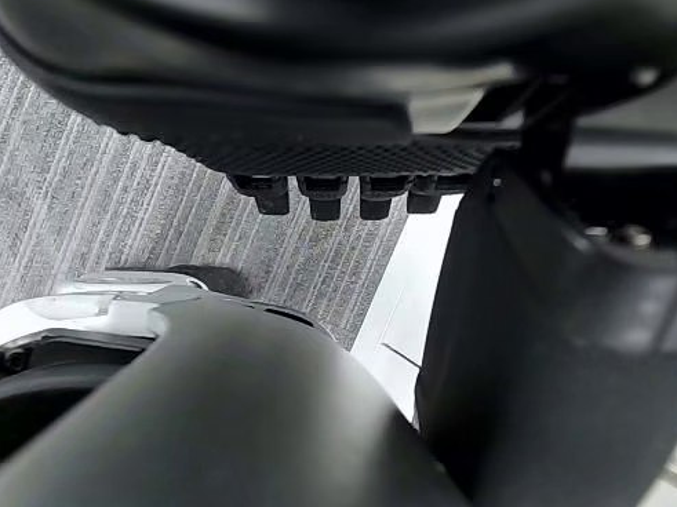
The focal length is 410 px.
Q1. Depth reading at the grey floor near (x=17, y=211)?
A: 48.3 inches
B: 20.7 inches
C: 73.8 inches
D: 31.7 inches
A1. B

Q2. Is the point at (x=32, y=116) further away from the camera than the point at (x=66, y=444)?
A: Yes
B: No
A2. A

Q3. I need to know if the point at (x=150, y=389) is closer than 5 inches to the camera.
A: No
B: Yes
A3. B

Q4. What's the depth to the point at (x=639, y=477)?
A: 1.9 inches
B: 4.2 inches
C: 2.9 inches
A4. A

